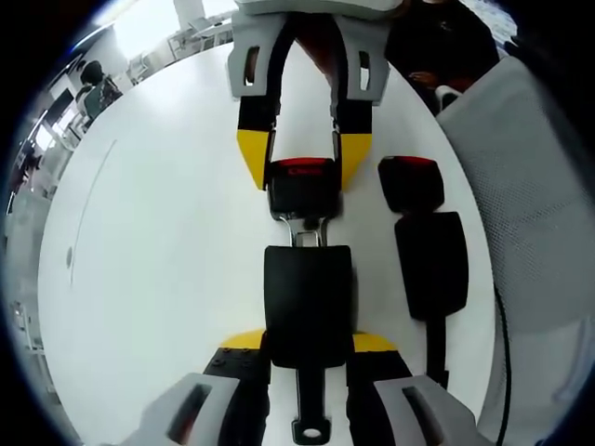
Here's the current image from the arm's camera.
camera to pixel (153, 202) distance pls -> 160mm.
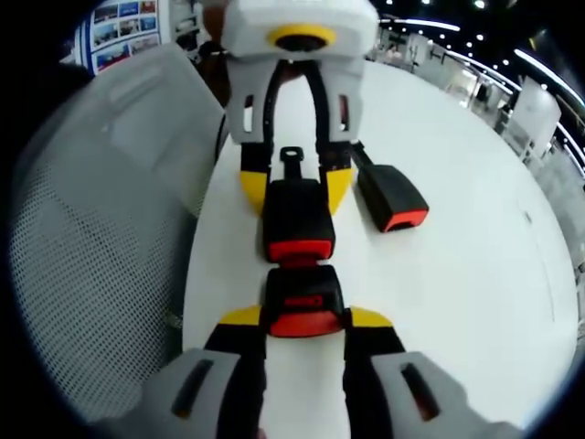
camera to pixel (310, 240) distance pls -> 131mm.
